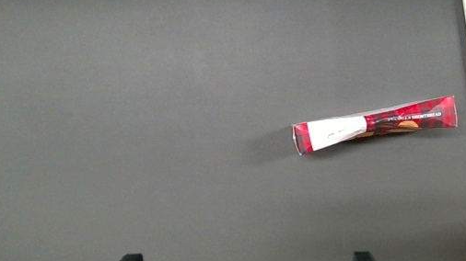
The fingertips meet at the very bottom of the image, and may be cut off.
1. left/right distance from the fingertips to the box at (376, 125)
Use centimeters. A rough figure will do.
15 centimeters to the right or so.
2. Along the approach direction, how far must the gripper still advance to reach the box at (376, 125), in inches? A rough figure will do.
Around 12 inches to go.
